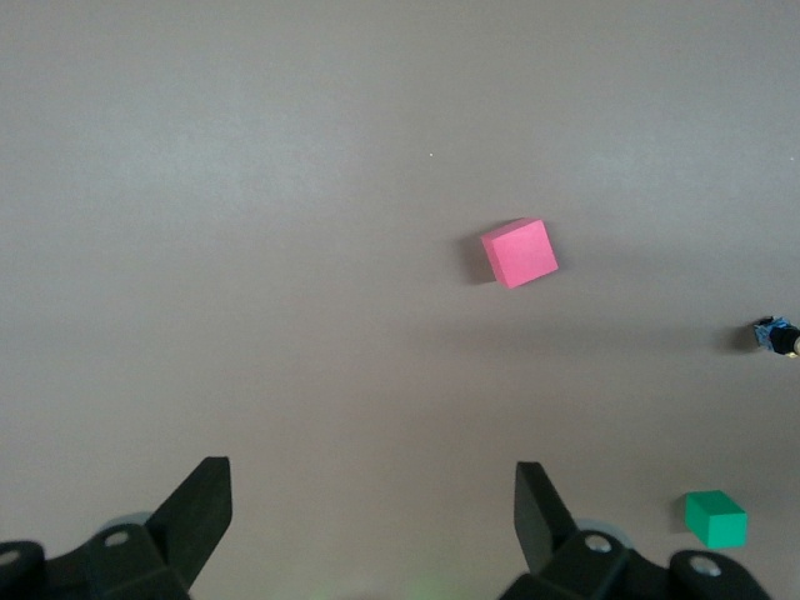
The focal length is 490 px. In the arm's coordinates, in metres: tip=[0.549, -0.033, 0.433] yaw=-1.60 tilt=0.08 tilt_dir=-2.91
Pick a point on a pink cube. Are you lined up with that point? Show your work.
Pink cube: pixel (518, 246)
Going straight down, the gripper lands at: (387, 297)
Gap right in the picture: about 0.144 m
Gap up in the picture: about 0.061 m
Picture right, in the arm's axes = (cos(yaw), sin(yaw)) = (cos(-1.60), sin(-1.60)) = (-0.029, -1.000)
Picture up, in the arm's axes = (-sin(yaw), cos(yaw)) = (1.000, -0.029)
Move = gap right * picture right + gap up * picture up = 0.144 * (-0.029, -1.000) + 0.061 * (1.000, -0.029) = (0.057, -0.146) m
New position = tip + move = (0.549, -0.033) + (0.057, -0.146) = (0.606, -0.179) m
Distance to move = sqrt(0.057^2 + (-0.146)^2) = 0.157 m
Lined up (within 0.02 m)? 0.157 >= 0.02, so no
